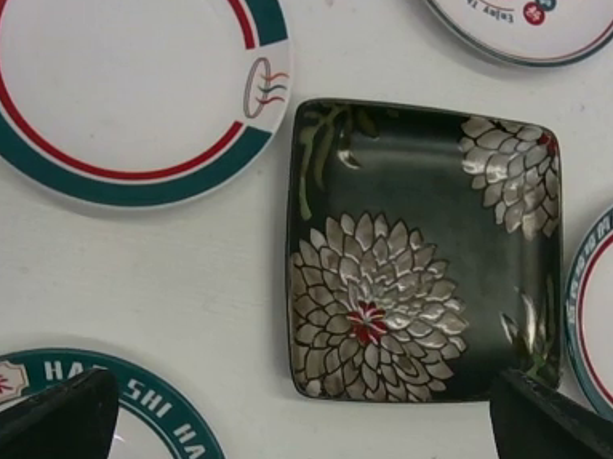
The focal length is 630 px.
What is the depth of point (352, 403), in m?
0.407
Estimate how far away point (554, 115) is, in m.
0.462
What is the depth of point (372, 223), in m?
0.404
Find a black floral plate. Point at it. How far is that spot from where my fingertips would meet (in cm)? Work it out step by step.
Where the fingertips would meet: at (301, 382), depth ≈ 14.9 cm
Black floral plate: at (423, 232), depth ≈ 41.3 cm
Forward = object depth - fingertip depth = 41.3 - 14.9 = 26.4 cm
Right of the fingertips ≈ 7.0 cm
Down from the fingertips ≈ -7.0 cm
Total distance = √(forward² + right² + down²) = √(26.4² + 7.0² + (-7.0)²) = 28.2 cm
